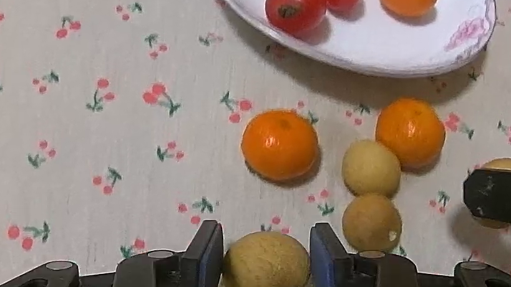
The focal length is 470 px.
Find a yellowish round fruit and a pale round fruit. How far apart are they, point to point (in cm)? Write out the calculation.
Yellowish round fruit: at (372, 221), depth ≈ 18.9 cm
Pale round fruit: at (369, 168), depth ≈ 20.2 cm
Gap in the image plane ≈ 2.1 cm
Depth gap = 20.2 - 18.9 = 1.3 cm
Total distance = sqrt(gap in the image plane^2 + depth gap^2) = sqrt(2.1^2 + 1.3^2) = 2.5 cm
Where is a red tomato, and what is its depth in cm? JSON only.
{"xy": [293, 5], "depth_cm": 22.1}
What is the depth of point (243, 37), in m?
0.25
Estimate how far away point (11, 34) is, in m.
0.22
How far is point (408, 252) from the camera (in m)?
0.21
